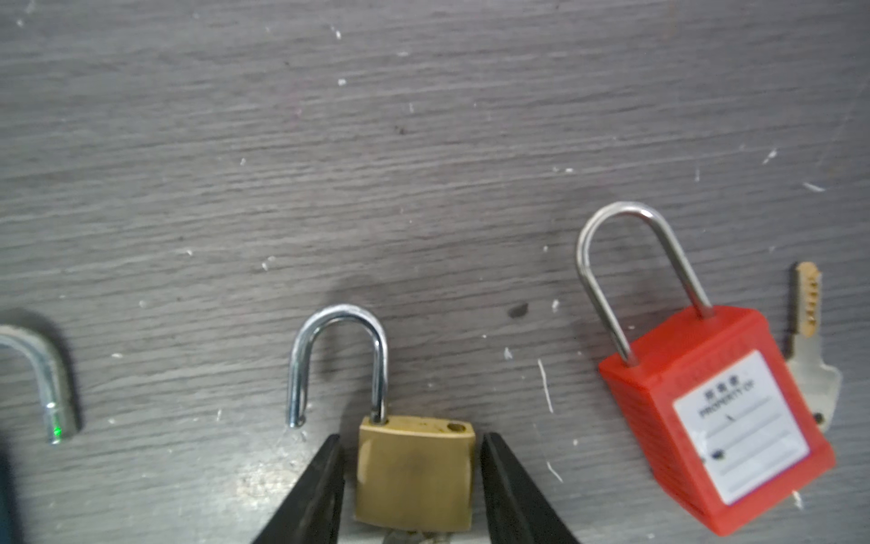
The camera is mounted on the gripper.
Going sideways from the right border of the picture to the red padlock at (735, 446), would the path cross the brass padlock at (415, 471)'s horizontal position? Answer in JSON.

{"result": "no"}

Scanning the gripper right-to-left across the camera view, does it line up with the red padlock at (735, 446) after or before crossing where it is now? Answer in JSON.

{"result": "before"}

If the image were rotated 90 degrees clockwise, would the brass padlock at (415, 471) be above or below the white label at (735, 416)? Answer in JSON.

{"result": "above"}

